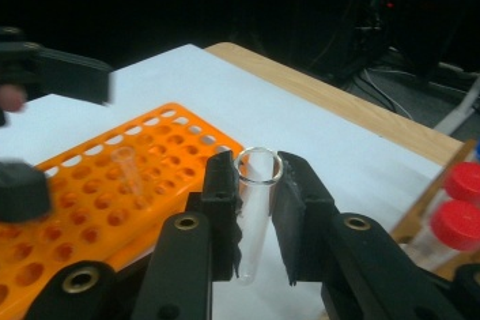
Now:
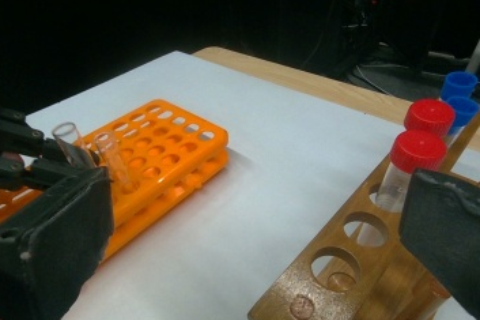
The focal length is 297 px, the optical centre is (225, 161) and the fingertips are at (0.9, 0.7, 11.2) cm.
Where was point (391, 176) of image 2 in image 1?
[425, 237]
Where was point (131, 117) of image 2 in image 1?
[144, 120]
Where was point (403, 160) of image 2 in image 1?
[444, 231]
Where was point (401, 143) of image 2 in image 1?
[444, 214]
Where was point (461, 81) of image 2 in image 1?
out of view
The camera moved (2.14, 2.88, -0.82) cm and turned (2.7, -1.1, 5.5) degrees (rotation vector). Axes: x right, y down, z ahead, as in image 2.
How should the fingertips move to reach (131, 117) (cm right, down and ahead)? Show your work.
Same point in image 1: (144, 120)
Lens distortion: small
With the camera's turn undone = (144, 120) rotated by (-2.7, 1.1, -5.5) degrees = (148, 142)
Parallax in y = 142 - 117 = 25 px
Pixels from centre = 142 - 161 = -19 px
Depth = (focal length * move down - pixels from centre * move ahead) / parallax = (297 * 2.88 - (-19) * (-0.82)) / 25 = (855.36 - 15.58) / 25 = 839.78 / 25 = 33.6 cm
Right of the camera = (x - centre x) * depth / focal length = (131 - 225) * 33.6 / 297 = -10.6 cm
Down from the camera = (y - centre y) * depth / focal length = (117 - 161) * 33.6 / 297 = -5.0 cm
From the fingertips = (right, down, depth) - fingertips = (-10.6, -5.0, 33.6) - (0.9, 0.7, 11.2) = (-11.5, -5.7, 22.4) cm
Would the fingertips close on that exact spot? no
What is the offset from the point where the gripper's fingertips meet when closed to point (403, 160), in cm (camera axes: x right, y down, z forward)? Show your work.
Same point in image 1: (444, 231)
Lens distortion: small
With the camera's turn undone = (444, 231) rotated by (-2.7, 1.1, -5.5) degrees = (462, 225)
Parallax in y = 225 - 160 = 65 px
Pixels from centre = 225 - 161 = 64 px
Depth = (focal length * move down - pixels from centre * move ahead) / parallax = (297 * 2.88 - 64 * (-0.82)) / 65 = (855.36 - (-52.48)) / 65 = 907.84 / 65 = 14.0 cm
Right of the camera = (x - centre x) * depth / focal length = (403 - 225) * 14.0 / 297 = 8.4 cm
Down from the camera = (y - centre y) * depth / focal length = (160 - 161) * 14.0 / 297 = 0.0 cm
From the fingertips = (right, down, depth) - fingertips = (8.4, 0.0, 14.0) - (0.9, 0.7, 11.2) = (7.5, -0.7, 2.8) cm
Would the fingertips close on that exact spot? no
